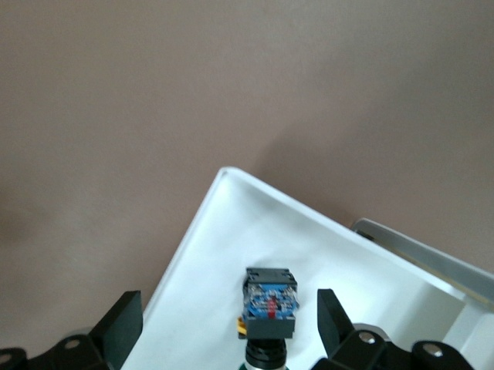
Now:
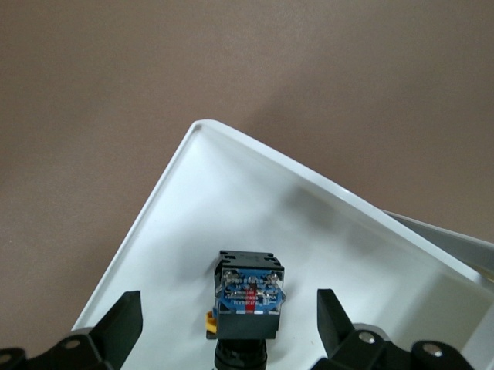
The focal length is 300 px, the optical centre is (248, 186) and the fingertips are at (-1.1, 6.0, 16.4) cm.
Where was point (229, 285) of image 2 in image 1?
[254, 297]
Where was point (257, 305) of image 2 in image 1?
[277, 312]
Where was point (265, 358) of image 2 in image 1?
[285, 353]
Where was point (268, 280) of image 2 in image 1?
[285, 292]
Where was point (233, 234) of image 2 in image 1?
[255, 257]
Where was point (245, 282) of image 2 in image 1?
[266, 294]
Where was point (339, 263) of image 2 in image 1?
[343, 276]
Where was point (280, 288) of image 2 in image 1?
[295, 298]
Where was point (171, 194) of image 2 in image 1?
[205, 228]
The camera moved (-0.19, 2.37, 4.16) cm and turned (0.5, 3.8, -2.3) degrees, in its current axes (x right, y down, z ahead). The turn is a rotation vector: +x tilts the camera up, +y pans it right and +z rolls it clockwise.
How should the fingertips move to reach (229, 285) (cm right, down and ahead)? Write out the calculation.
In image 1: (254, 297)
Lens distortion: small
Without the rotation = (254, 297) rotated by (-0.5, -3.8, 2.3) degrees = (230, 300)
Parallax in y = 300 - 285 = 15 px
Pixels from centre = 300 - 186 = 114 px
Depth = (focal length * move down - pixels from centre * move ahead) / parallax = (300 * 2.37 - 114 * 4.16) / 15 = (711 - 474.24) / 15 = 236.76 / 15 = 15.8 cm
Right of the camera = (x - centre x) * depth / focal length = (229 - 248) * 15.8 / 300 = -1.0 cm
Down from the camera = (y - centre y) * depth / focal length = (285 - 186) * 15.8 / 300 = 5.2 cm
From the fingertips = (right, down, depth) - fingertips = (-1.0, 5.2, 15.8) - (-1.1, 6.0, 16.4) = (0.1, -0.8, -0.6) cm
If I closed now, would that point be between the fingertips? yes
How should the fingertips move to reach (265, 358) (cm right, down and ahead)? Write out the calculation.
In image 1: (285, 353)
Lens distortion: small
Without the rotation = (285, 353) rotated by (-0.5, -3.8, 2.3) degrees = (258, 357)
Parallax in x = 258 - 265 = -7 px, too small to triangulate
Depth: about 16.3 cm
Right of the camera: about 0.9 cm
Down from the camera: about 9.5 cm
From the fingertips = (right, down, depth) - fingertips = (0.9, 9.5, 16.3) - (-1.1, 6.0, 16.4) = (2.0, 3.5, -0.1) cm
If I closed now, would that point be between the fingertips? no
